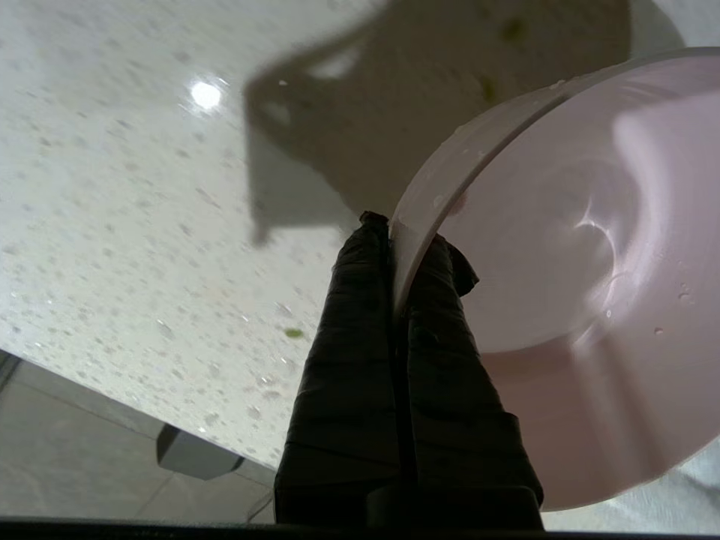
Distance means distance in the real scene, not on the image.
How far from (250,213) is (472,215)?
88 mm

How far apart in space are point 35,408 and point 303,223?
1.393 metres

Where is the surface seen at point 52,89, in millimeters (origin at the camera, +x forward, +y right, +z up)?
(162, -105, 62)

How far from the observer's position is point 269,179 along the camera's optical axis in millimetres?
192

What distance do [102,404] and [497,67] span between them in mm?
1374

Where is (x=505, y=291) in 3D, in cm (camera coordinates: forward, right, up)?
(17.9, 5.2, -0.7)

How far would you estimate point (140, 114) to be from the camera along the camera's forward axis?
171mm

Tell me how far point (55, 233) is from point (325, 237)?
0.351 ft

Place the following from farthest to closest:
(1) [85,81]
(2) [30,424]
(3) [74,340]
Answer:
(2) [30,424], (3) [74,340], (1) [85,81]

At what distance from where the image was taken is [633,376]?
0.578ft

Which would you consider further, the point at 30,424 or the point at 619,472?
the point at 30,424

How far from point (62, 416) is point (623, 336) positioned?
57.68 inches

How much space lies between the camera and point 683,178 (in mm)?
156

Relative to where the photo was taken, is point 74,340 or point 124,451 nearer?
point 74,340

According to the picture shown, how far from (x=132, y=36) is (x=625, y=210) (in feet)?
0.580

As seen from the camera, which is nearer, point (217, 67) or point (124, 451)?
point (217, 67)

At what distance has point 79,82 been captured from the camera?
162 millimetres

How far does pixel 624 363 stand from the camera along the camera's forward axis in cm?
17.9

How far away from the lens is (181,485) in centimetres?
148.2

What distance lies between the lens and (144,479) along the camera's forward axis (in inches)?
56.86

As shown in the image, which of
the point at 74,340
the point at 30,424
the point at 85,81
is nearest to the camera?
the point at 85,81

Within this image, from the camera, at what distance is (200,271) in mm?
205

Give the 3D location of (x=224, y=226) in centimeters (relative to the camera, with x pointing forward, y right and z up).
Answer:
(19.7, -5.5, 1.8)
